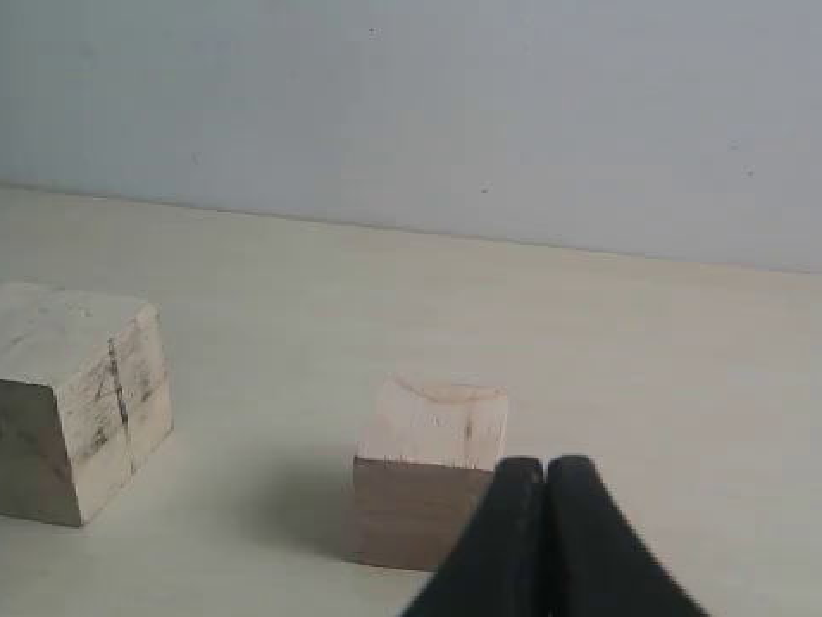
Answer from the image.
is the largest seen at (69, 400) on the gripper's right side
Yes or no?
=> No.
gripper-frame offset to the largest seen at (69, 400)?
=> Left: 7.8 inches, down: 4.1 inches, forward: 9.1 inches.
